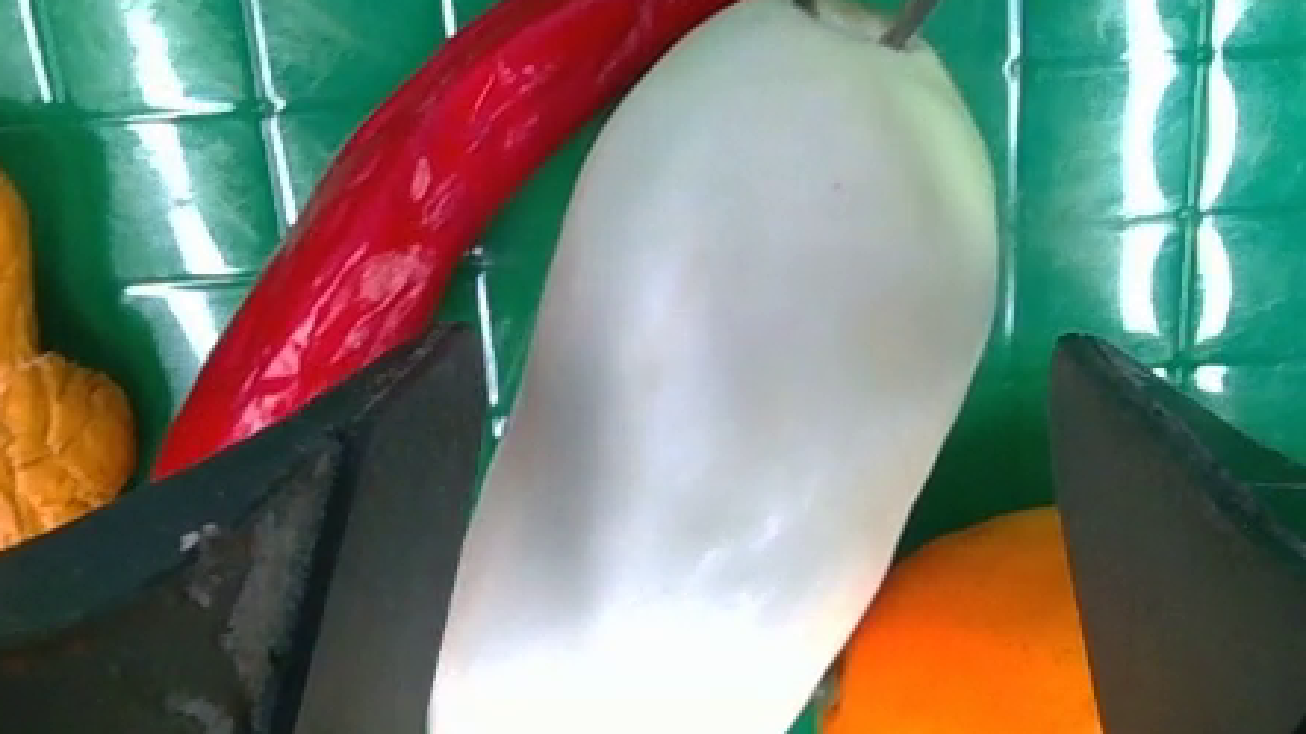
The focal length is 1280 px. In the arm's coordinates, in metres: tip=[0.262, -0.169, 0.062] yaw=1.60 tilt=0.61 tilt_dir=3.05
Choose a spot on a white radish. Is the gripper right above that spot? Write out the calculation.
White radish: pixel (723, 411)
Going straight down, the gripper lands at: (754, 368)
Error right in the image: about -0.004 m
Error up in the image: about -0.003 m
Image right, in the arm's axes = (cos(yaw), sin(yaw)) = (cos(1.60), sin(1.60)) = (-0.029, 1.000)
Image up, in the arm's axes = (-sin(yaw), cos(yaw)) = (-1.000, -0.029)
Move = error right * image right + error up * image up = -0.004 * (-0.029, 1.000) + (-0.003) * (-1.000, -0.029) = (0.003, -0.004) m
New position = tip + move = (0.262, -0.169) + (0.003, -0.004) = (0.265, -0.173) m
Distance to move = sqrt(0.003^2 + (-0.004)^2) = 0.005 m
Lined up (within 0.02 m)? 0.005 < 0.02, so yes
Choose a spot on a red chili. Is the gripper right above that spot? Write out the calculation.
Red chili: pixel (455, 160)
Going straight down, the gripper lands at: (754, 368)
Error right in the image: about -0.036 m
Error up in the image: about 0.021 m
Image right, in the arm's axes = (cos(yaw), sin(yaw)) = (cos(1.60), sin(1.60)) = (-0.029, 1.000)
Image up, in the arm's axes = (-sin(yaw), cos(yaw)) = (-1.000, -0.029)
Move = error right * image right + error up * image up = -0.036 * (-0.029, 1.000) + 0.021 * (-1.000, -0.029) = (-0.020, -0.037) m
New position = tip + move = (0.262, -0.169) + (-0.020, -0.037) = (0.242, -0.206) m
Distance to move = sqrt((-0.020)^2 + (-0.037)^2) = 0.042 m
Lined up (within 0.02 m)? 0.042 >= 0.02, so no
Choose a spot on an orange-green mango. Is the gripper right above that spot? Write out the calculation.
Orange-green mango: pixel (974, 720)
Going straight down, the gripper lands at: (754, 368)
Error right in the image: about 0.029 m
Error up in the image: about -0.052 m
Image right, in the arm's axes = (cos(yaw), sin(yaw)) = (cos(1.60), sin(1.60)) = (-0.029, 1.000)
Image up, in the arm's axes = (-sin(yaw), cos(yaw)) = (-1.000, -0.029)
Move = error right * image right + error up * image up = 0.029 * (-0.029, 1.000) + (-0.052) * (-1.000, -0.029) = (0.051, 0.031) m
New position = tip + move = (0.262, -0.169) + (0.051, 0.031) = (0.313, -0.138) m
Distance to move = sqrt(0.051^2 + 0.031^2) = 0.060 m
Lined up (within 0.02 m)? 0.060 >= 0.02, so no
